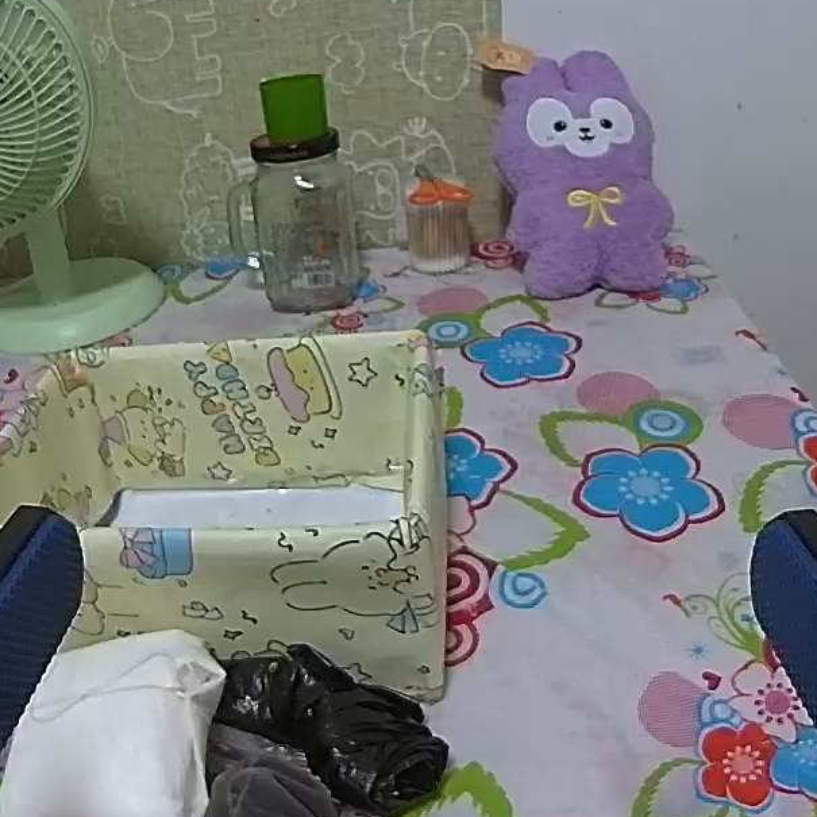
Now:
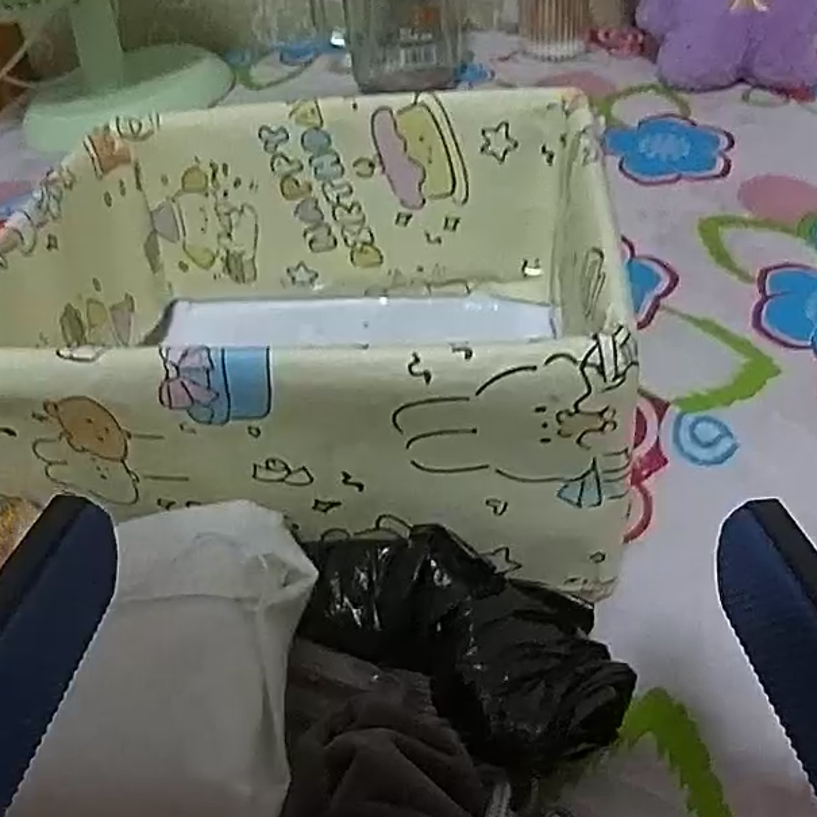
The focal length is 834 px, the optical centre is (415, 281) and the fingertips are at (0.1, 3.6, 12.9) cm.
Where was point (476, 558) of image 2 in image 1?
[333, 667]
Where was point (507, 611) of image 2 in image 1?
[354, 701]
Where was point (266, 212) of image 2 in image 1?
[191, 424]
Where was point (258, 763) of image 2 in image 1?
[186, 789]
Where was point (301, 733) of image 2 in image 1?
[216, 776]
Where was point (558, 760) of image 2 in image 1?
[393, 802]
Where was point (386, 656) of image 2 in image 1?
[275, 734]
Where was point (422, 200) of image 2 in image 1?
[307, 416]
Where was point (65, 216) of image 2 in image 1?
[41, 427]
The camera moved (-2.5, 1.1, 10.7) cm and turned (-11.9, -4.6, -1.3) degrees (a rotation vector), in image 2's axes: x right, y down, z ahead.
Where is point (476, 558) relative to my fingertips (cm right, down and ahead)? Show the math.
Match in image 1: (333, 667)
Lens distortion: too large to triangulate
Depth by eye ≈ 19.8 cm
Right of the camera ≈ 1.5 cm
Down from the camera ≈ 6.8 cm
Offset = (right, down, depth) - fingertips = (1.5, 6.8, 19.8) - (0.1, 3.6, 12.9) = (1.4, 3.2, 6.9) cm
Would closing now pinch that exact spot? no
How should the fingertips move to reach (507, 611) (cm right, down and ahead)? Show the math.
Match in image 1: (354, 701)
Lens distortion: too large to triangulate
Depth by eye ≈ 19.1 cm
Right of the camera ≈ 2.2 cm
Down from the camera ≈ 8.0 cm
Offset = (right, down, depth) - fingertips = (2.2, 8.0, 19.1) - (0.1, 3.6, 12.9) = (2.1, 4.4, 6.2) cm
Would closing now pinch that exact spot? no
